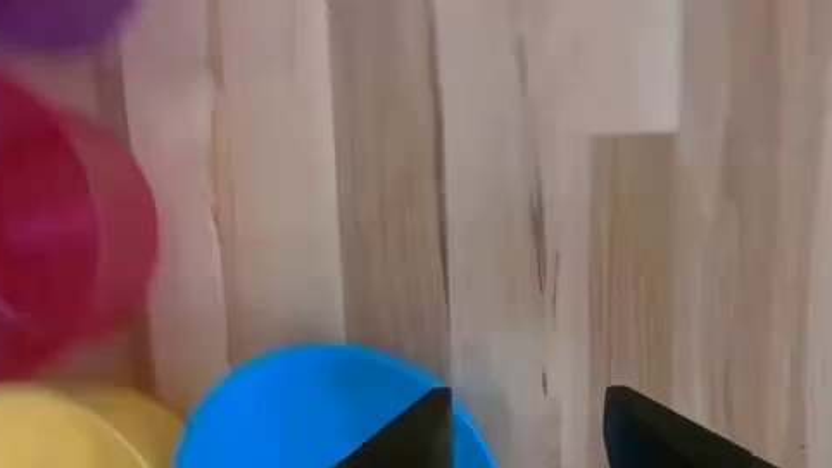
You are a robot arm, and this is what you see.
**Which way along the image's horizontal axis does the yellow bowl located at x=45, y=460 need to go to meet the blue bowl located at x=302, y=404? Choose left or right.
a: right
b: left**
a: right

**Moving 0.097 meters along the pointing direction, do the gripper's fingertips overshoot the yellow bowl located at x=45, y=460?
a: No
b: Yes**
b: Yes

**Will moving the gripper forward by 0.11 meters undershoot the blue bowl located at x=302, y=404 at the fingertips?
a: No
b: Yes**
a: No

